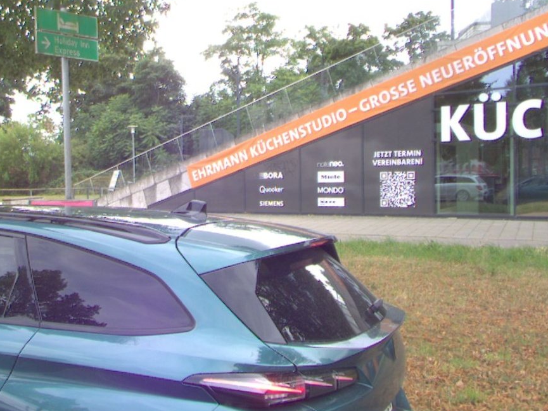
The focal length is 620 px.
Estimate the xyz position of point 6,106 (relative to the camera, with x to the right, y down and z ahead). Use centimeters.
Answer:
(-2734, -976, 5997)

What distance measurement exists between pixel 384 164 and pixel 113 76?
11.7 meters

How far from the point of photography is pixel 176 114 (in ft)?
173

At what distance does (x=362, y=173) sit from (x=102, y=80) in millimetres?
11602

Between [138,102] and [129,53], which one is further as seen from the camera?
[138,102]

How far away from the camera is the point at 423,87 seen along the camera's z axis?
724 inches

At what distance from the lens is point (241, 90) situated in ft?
179

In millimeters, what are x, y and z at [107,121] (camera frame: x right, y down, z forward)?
(-14826, -7169, 53814)

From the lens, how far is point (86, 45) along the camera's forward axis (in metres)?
5.84

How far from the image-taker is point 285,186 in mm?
20354

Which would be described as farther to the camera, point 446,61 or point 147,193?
point 147,193

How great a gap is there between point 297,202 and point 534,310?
13409mm

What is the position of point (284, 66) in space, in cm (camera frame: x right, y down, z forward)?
(75, -1112, 5242)

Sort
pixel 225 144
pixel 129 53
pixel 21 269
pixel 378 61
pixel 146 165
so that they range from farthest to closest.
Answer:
pixel 146 165 > pixel 378 61 > pixel 225 144 > pixel 129 53 > pixel 21 269

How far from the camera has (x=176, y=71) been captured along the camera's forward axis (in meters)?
53.3

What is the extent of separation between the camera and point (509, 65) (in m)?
17.5

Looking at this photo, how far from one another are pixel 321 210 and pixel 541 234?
268 inches

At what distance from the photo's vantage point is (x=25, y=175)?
170 feet

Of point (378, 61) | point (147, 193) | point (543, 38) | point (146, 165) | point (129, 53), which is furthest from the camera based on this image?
point (146, 165)

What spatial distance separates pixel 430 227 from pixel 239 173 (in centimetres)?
707

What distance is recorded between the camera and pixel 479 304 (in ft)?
24.0

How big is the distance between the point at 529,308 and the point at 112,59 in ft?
19.1
